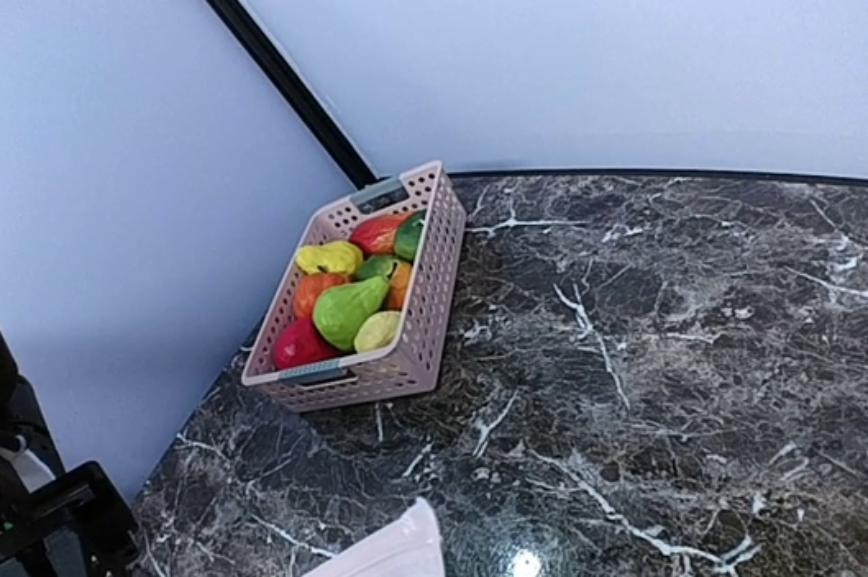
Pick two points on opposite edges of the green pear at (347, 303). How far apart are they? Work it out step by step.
Real size ≈ 7.2 cm
Edge pixels: (325, 338), (363, 281)
Size in the image = √((363 - 325)² + (338 - 281)²) = 69 px
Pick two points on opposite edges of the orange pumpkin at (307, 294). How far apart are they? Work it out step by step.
Real size ≈ 5.9 cm
Edge pixels: (294, 306), (332, 272)
Size in the image = √((332 - 294)² + (306 - 272)²) = 51 px
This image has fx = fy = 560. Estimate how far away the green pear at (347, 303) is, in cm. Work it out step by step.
Depth = focal length · real size / size in the image = 560 · 7.2 / 69 = 58.4 cm
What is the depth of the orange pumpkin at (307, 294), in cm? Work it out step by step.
Depth = focal length · real size / size in the image = 560 · 5.9 / 51 = 64.8 cm
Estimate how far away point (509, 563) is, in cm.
39.3
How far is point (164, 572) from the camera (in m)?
0.58
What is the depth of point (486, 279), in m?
0.61
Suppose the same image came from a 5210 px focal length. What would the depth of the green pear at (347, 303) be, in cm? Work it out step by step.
Depth = focal length · real size / size in the image = 5210 · 7.2 / 69 = 543.7 cm
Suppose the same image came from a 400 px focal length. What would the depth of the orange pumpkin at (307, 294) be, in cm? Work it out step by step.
Depth = focal length · real size / size in the image = 400 · 5.9 / 51 = 46.3 cm
